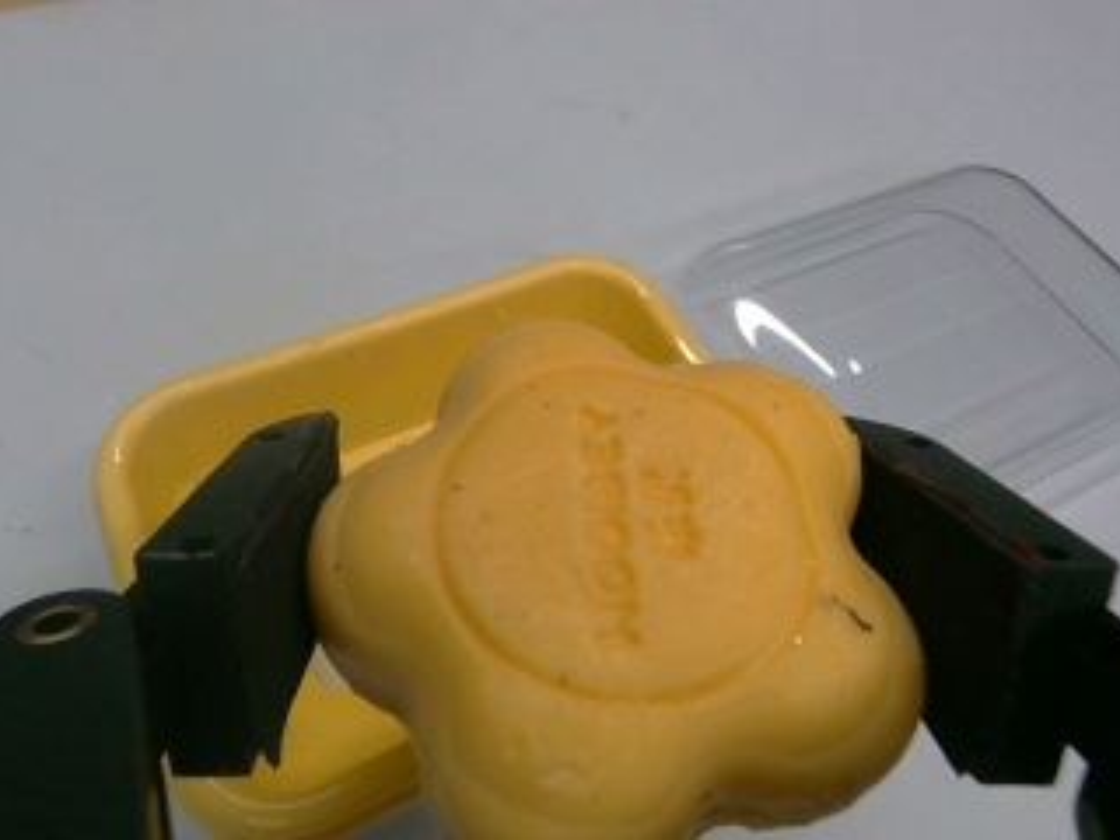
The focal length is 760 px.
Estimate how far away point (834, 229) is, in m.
0.25
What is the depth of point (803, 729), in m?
0.06
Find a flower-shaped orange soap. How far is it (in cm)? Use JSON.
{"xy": [603, 603], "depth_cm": 6.5}
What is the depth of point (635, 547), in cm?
6.7
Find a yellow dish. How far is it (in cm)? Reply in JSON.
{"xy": [365, 372], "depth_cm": 17.0}
